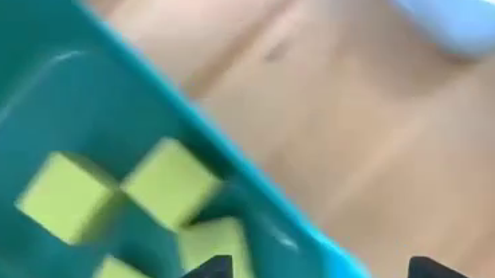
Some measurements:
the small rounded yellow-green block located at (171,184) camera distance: 18.3 centimetres
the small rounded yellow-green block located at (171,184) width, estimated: 3.1 centimetres
